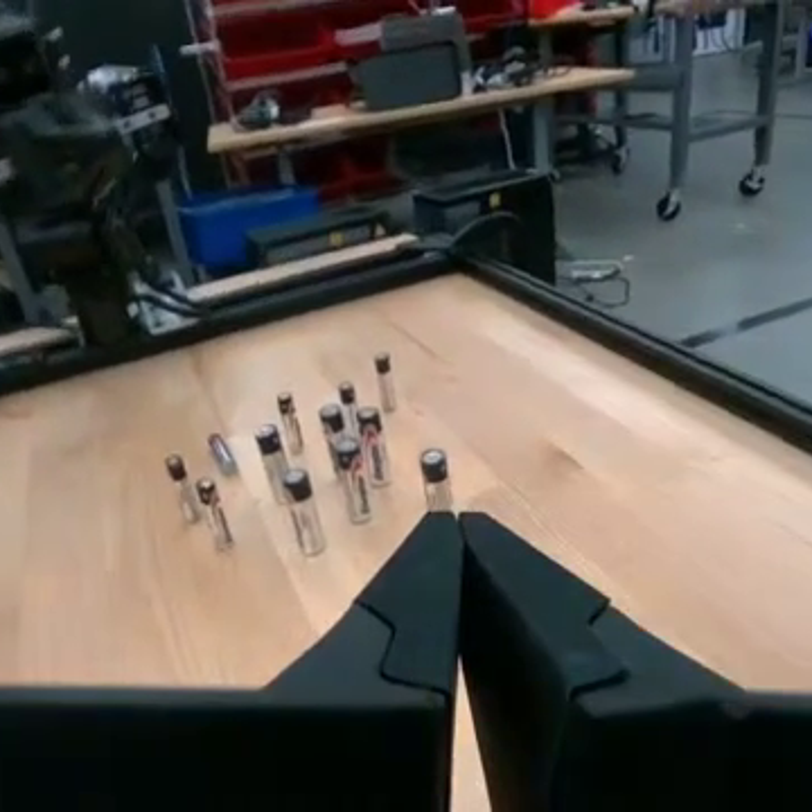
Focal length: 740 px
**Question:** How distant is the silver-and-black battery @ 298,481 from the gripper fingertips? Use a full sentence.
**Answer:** The distance from the fingertips to the silver-and-black battery @ 298,481 is 0.269 m.

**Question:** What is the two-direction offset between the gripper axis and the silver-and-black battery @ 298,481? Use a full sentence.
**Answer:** In the gripper's own frame, pointing the fingers straight at the silver-and-black battery @ 298,481 calls for a shift of 0.058 m left and 0.107 m down.

